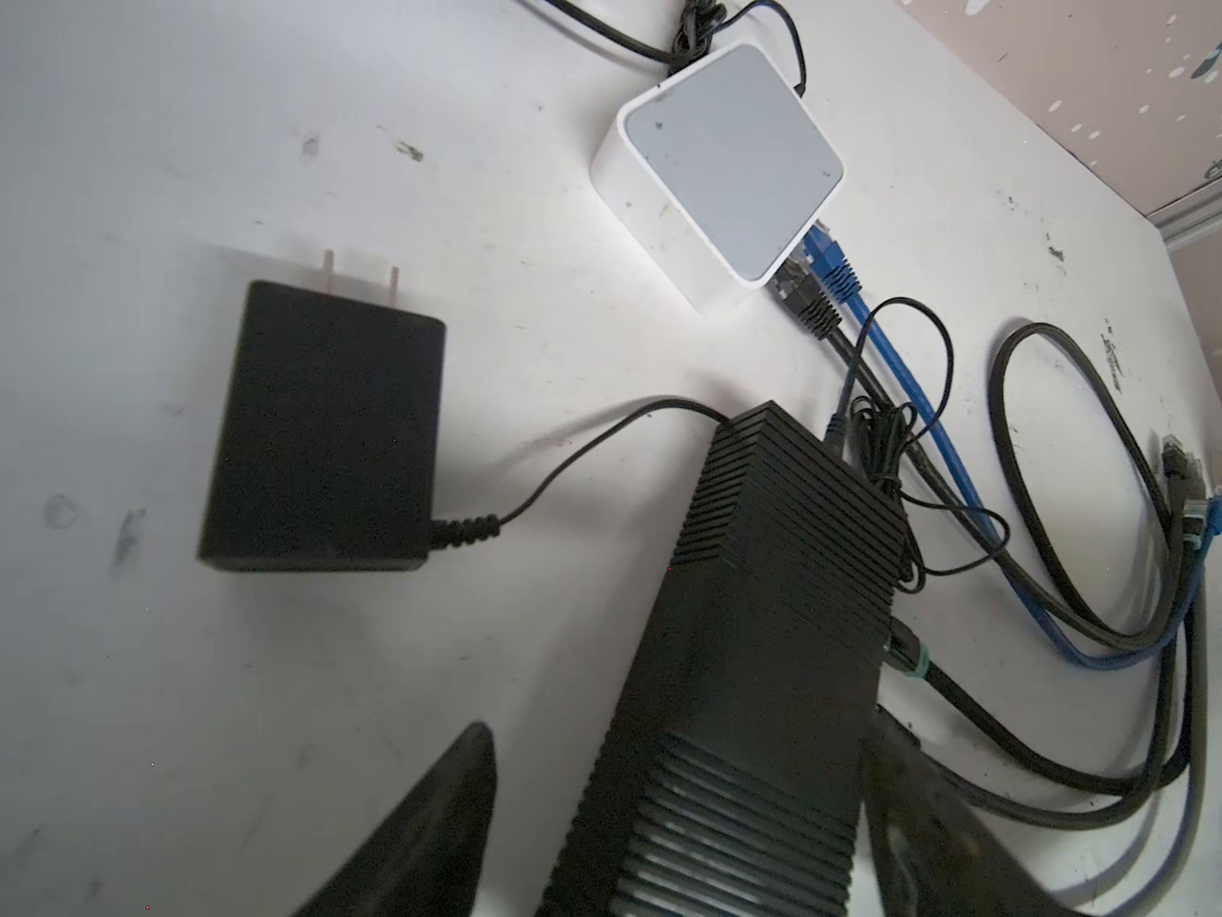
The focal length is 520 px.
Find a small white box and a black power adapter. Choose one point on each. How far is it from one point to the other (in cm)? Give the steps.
Small white box: pixel (716, 166), depth: about 17.8 cm
Black power adapter: pixel (324, 466), depth: about 9.4 cm
Gap across the image: about 12.2 cm
Depth gap = 17.8 - 9.4 = 8.4 cm
Total distance = sqrt(gap across the image^2 + depth gap^2) = sqrt(12.2^2 + 8.4^2) = 14.8 cm
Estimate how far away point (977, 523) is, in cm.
23.9
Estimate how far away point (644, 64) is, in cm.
20.6
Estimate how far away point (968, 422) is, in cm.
26.7
